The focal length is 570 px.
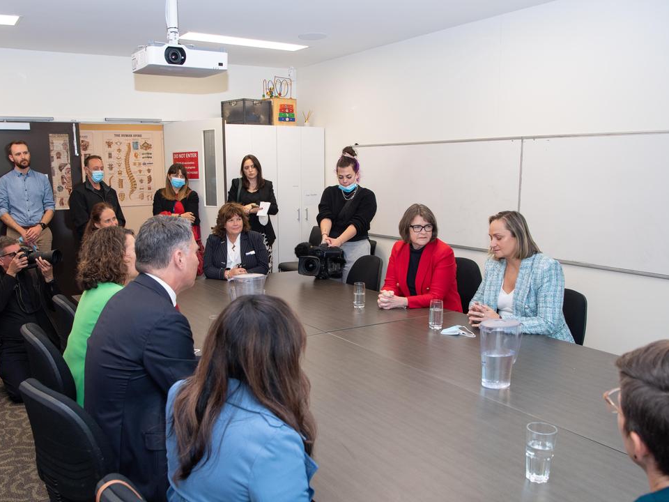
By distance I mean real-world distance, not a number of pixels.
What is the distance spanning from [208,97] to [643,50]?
4.71 m

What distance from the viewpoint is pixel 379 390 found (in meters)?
2.13

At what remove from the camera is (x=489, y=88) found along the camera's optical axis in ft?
16.5

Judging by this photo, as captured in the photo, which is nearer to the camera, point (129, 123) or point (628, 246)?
point (628, 246)

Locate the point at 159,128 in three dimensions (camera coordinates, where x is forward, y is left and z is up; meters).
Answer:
(7.08, 2.22, 1.56)

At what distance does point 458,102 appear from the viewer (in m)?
5.30

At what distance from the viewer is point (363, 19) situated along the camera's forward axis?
4.89 meters

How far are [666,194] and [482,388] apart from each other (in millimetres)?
2628

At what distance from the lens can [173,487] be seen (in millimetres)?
1362

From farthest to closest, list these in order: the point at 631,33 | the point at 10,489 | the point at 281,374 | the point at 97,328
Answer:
the point at 631,33 > the point at 10,489 > the point at 97,328 > the point at 281,374

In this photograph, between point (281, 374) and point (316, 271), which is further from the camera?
point (316, 271)

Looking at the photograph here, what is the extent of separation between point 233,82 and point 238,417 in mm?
6403

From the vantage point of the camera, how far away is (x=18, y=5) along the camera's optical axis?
405 centimetres

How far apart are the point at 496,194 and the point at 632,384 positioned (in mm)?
4129

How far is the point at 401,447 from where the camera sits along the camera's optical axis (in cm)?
170

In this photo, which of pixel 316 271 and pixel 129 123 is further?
pixel 129 123

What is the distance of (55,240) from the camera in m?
6.05

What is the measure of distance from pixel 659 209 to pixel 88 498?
3893mm

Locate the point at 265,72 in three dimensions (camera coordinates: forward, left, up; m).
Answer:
(7.29, 0.90, 2.30)

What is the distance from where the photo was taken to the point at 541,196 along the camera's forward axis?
15.4 feet

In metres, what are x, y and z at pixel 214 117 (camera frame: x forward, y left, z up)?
(7.04, 1.51, 1.68)

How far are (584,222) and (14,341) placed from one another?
420 centimetres

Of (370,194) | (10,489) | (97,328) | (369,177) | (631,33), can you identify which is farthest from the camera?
(369,177)
